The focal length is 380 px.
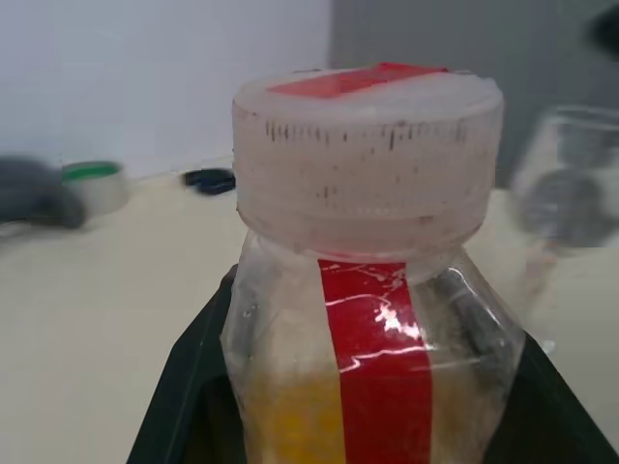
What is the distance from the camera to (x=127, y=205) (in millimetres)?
459

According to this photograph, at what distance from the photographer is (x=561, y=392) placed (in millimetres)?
63

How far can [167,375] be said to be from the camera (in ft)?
0.205

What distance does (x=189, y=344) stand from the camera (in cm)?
6.7

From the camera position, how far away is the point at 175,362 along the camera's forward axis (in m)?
0.065

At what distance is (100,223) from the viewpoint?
0.412 metres

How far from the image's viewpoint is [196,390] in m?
0.059

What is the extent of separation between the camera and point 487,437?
6.5 cm
